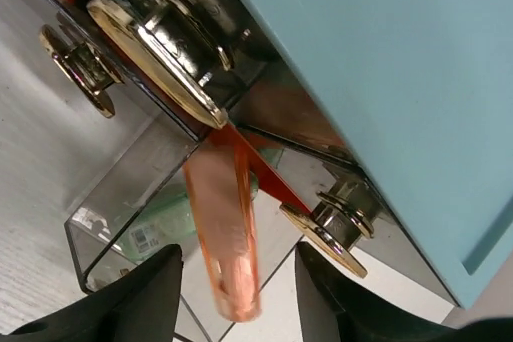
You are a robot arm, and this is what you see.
end effector lateral offset to the teal box @ (409,77) ... Right 4 cm.
